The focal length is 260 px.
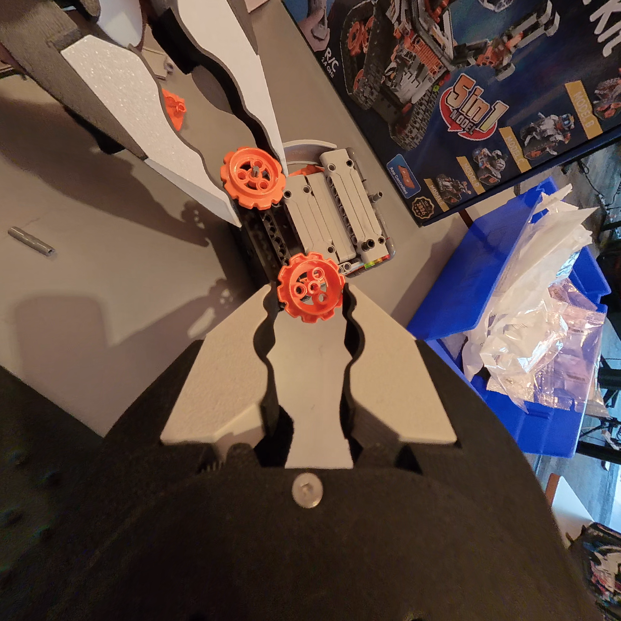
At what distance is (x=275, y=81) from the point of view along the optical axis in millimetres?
289

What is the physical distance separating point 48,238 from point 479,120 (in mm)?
382

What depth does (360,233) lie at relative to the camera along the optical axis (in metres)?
0.20

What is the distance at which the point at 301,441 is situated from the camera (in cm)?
25.8

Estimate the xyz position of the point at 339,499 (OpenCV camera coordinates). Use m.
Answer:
(0.005, 0.035, 0.048)

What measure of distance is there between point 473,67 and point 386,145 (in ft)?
0.35

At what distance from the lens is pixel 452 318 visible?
0.27 metres

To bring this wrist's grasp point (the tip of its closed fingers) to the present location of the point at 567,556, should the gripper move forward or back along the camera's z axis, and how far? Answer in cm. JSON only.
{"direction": "back", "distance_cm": 10.8}

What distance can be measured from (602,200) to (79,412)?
17.813 feet

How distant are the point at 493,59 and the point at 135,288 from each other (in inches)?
13.92

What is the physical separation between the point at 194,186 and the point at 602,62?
297mm

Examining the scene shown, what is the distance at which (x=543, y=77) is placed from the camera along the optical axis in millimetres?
208

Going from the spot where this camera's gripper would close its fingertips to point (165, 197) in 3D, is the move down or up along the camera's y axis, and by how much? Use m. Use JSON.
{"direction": "up", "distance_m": 0.084}

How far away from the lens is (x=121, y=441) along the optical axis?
61 mm

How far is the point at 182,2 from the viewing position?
112mm

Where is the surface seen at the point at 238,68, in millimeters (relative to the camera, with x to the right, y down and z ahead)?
(-37, -126, 135)

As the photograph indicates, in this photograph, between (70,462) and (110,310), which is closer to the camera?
(70,462)

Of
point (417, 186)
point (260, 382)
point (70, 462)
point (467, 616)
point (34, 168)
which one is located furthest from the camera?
point (417, 186)

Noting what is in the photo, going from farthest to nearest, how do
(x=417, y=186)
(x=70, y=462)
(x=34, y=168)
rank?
(x=417, y=186), (x=34, y=168), (x=70, y=462)

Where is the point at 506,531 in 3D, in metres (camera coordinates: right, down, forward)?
(0.036, 0.040, 0.047)

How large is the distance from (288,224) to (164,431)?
0.534ft

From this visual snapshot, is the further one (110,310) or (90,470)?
(110,310)

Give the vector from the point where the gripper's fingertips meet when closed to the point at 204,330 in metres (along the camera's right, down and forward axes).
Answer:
(-0.094, 0.033, 0.078)

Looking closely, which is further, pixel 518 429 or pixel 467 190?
pixel 518 429

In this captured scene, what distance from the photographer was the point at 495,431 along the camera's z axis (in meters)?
0.06

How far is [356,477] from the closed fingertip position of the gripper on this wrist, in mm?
112

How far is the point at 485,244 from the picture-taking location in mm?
338
